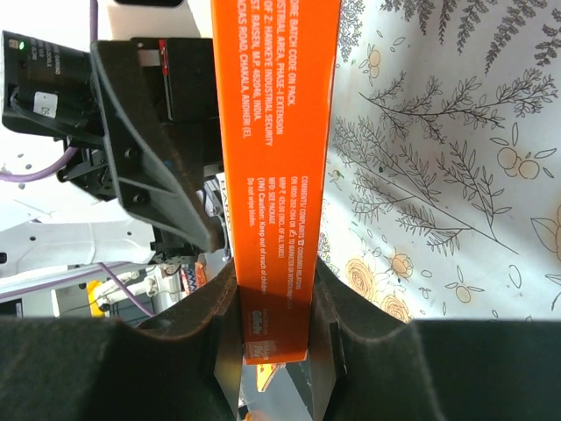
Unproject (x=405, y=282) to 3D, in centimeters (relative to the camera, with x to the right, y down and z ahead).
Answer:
(8.3, 4.5, 22.8)

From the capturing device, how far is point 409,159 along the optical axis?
0.205m

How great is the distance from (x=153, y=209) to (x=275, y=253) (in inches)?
5.48

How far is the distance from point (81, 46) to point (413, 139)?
27.56 inches

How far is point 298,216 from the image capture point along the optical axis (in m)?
0.092

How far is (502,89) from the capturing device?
14.8 centimetres

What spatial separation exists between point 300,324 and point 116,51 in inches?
6.46

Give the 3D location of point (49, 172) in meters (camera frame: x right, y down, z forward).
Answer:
(-0.206, -0.037, 0.303)

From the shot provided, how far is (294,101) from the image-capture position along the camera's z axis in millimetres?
75

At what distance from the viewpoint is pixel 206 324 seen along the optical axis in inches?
2.83

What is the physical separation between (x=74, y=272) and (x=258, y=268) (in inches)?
36.36

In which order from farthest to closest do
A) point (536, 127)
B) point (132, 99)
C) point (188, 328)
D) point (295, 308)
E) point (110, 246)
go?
point (110, 246)
point (132, 99)
point (536, 127)
point (295, 308)
point (188, 328)

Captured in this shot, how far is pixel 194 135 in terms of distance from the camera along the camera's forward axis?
0.734 ft

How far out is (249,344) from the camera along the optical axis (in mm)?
116

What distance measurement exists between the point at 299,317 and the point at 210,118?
0.161 m

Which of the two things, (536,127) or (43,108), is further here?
(43,108)

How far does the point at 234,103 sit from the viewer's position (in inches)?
2.90

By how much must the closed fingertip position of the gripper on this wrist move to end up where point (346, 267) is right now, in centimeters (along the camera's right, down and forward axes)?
(5.7, 2.5, 14.2)

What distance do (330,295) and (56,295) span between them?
3.793 ft

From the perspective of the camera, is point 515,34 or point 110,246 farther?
point 110,246

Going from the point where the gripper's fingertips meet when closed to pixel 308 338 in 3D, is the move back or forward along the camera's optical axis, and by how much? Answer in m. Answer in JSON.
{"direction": "back", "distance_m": 0.031}

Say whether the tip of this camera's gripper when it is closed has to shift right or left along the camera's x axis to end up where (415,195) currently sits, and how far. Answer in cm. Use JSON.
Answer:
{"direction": "right", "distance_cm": 8.2}

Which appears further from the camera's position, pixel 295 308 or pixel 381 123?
pixel 381 123

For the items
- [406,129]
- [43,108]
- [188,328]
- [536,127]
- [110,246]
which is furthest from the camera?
[110,246]

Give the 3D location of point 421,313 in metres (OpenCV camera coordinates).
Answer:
(0.090, 0.063, 0.219)

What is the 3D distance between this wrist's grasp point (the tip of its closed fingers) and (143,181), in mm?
102

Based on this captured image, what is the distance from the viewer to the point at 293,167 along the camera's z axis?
0.084 meters
